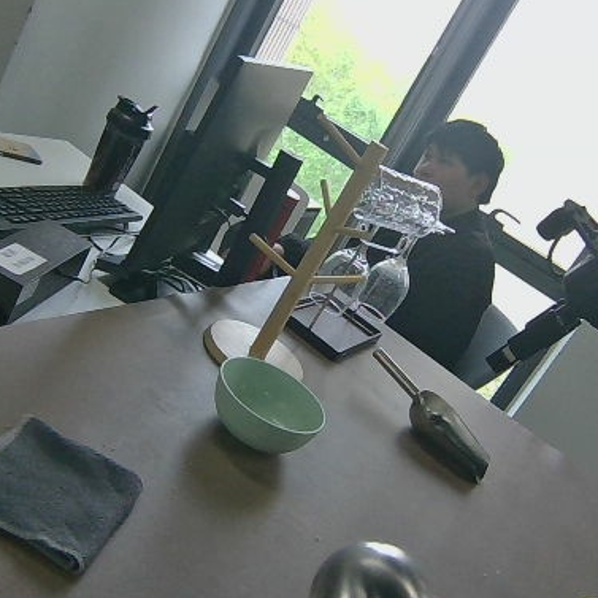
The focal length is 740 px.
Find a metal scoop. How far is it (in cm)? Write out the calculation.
Location: (437, 422)
Edges: (413, 427), (444, 399)
Size in the image = √((444 − 413)² + (427 − 399)²) = 42 px
Real size ≈ 6.5 cm
Depth = focal length × real size / size in the image = 740 × 6.5 / 42 = 114.5 cm
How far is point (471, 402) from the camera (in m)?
1.324
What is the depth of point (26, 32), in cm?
216.1
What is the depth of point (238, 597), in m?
0.628
